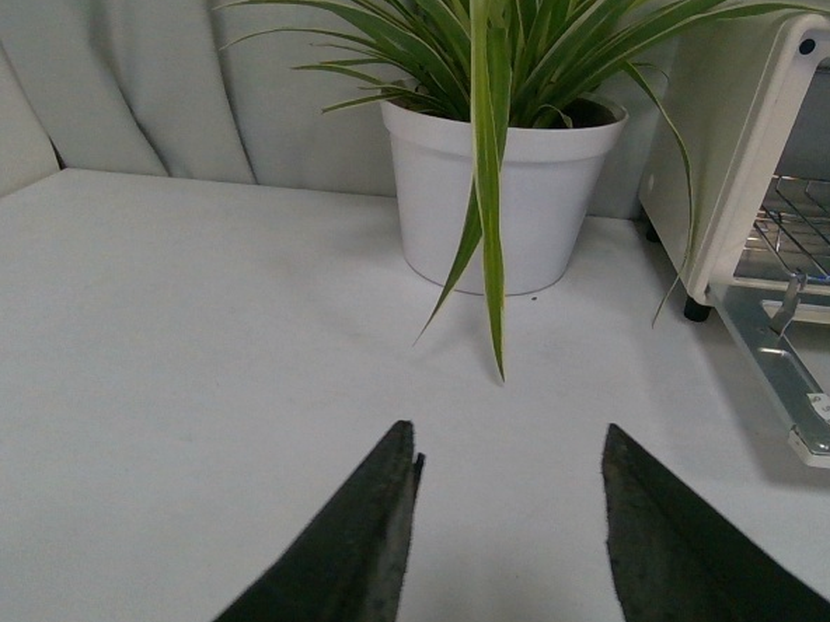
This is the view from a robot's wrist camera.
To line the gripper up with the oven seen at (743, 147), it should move 0.166 meters to the right and 0.002 meters up.
